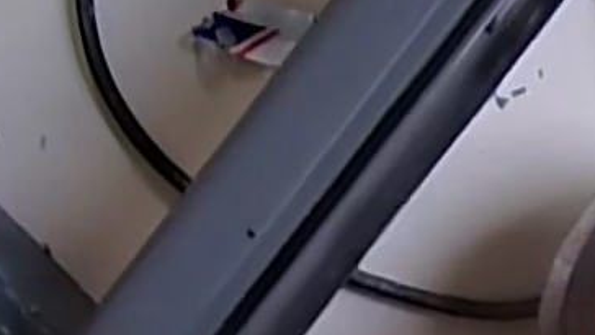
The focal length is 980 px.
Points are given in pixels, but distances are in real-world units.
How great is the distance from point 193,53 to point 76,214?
99 mm

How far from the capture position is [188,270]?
1.152 ft

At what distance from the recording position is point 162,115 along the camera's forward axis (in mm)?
488

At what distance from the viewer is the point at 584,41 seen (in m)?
0.45

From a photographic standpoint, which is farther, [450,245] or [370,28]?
[450,245]

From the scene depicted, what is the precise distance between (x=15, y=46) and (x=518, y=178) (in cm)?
26.7

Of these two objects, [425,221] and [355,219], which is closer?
[355,219]

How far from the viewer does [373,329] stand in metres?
0.46

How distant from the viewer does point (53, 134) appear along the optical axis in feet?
1.65

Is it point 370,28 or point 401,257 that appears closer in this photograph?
point 370,28

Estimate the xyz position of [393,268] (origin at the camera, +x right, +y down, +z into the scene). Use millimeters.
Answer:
(45, 47, 461)

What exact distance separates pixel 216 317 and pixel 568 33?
215 millimetres

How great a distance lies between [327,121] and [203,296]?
0.08m

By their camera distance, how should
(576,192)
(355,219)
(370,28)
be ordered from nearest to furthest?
(370,28) < (355,219) < (576,192)

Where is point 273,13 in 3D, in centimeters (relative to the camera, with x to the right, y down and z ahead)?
(-1.1, -7.4, 46.6)

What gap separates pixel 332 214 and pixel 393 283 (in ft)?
0.31

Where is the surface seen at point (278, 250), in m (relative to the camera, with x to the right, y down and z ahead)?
(-0.007, 0.030, 0.361)

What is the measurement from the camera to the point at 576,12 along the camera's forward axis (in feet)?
1.47

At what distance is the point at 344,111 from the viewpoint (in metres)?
0.35

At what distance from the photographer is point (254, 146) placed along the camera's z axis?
13.78 inches

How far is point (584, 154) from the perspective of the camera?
448 mm

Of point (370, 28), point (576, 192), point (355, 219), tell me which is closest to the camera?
point (370, 28)

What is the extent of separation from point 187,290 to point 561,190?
0.630ft
